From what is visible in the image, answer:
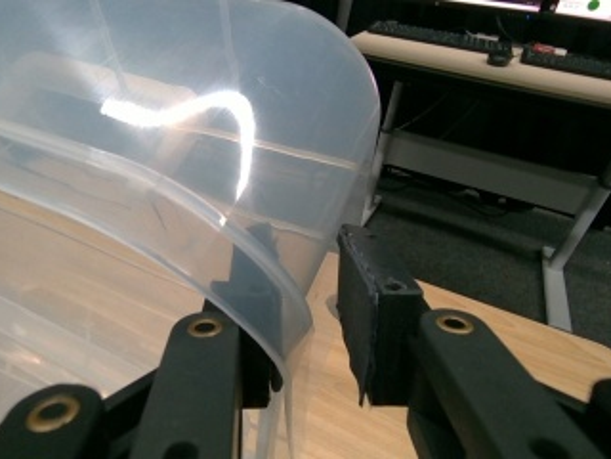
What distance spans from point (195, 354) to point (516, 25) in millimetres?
1683

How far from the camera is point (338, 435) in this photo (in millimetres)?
331

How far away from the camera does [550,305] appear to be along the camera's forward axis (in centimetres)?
148.2

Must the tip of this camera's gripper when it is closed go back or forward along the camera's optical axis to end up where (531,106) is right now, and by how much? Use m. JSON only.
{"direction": "forward", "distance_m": 0.939}

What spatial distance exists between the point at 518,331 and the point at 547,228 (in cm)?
174.3

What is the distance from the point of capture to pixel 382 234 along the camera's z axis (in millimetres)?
1754

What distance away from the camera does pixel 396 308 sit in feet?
0.244

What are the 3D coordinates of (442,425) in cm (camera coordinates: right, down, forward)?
(2.2, 3.2, 6.9)

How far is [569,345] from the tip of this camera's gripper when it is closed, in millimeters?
455

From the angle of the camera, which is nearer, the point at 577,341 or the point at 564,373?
the point at 564,373

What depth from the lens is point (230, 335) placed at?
67mm

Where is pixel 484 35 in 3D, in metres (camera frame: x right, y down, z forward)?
(0.597, -0.653, 1.441)

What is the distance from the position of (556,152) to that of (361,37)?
1067 mm

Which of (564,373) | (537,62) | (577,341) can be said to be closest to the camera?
(564,373)

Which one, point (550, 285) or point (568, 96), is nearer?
point (568, 96)

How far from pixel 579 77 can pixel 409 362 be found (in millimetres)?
1351

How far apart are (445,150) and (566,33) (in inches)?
19.84

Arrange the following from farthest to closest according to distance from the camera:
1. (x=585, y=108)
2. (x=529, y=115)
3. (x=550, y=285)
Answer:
(x=529, y=115)
(x=550, y=285)
(x=585, y=108)

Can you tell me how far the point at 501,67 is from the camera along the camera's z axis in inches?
44.70

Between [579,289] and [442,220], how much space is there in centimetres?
56.3

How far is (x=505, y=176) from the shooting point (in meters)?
1.599

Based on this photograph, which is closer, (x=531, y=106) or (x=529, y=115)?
(x=531, y=106)

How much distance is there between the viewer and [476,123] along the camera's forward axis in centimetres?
180.5

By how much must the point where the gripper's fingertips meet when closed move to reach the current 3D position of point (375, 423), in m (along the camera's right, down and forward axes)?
(0.057, 0.152, 0.232)

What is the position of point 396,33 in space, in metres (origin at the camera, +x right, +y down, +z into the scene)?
(0.282, -0.616, 1.326)

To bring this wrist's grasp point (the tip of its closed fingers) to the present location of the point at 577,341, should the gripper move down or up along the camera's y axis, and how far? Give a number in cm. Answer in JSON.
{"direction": "down", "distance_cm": 11.2}

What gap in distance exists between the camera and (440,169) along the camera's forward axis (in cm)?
168.1
